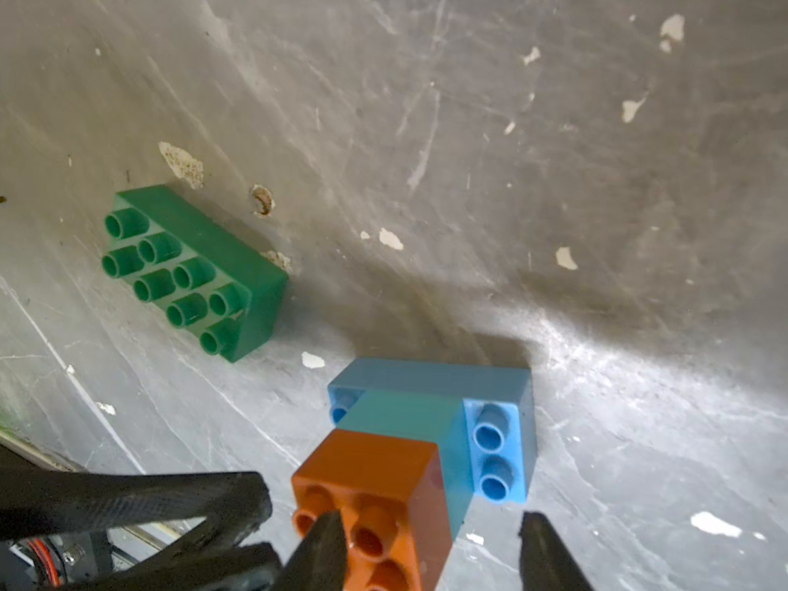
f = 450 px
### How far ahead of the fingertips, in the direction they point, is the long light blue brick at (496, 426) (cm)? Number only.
3.2

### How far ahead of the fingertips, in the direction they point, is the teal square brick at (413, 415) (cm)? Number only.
3.5

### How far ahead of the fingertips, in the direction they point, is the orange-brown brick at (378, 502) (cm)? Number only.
0.7

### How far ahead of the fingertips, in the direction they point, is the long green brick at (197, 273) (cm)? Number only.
7.9

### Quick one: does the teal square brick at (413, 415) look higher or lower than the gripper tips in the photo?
higher

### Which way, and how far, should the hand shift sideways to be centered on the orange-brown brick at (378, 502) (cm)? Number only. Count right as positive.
-1.0

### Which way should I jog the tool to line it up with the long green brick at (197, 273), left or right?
left

